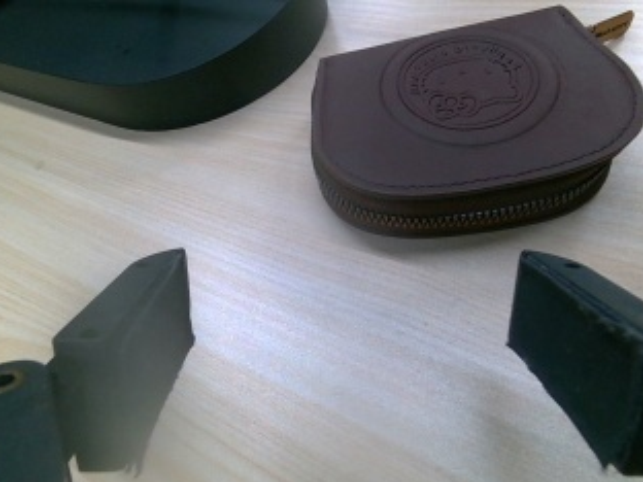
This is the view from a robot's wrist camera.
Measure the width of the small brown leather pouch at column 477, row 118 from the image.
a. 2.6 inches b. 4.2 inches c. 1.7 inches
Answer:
b
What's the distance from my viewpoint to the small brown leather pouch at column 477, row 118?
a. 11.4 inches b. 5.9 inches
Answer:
b
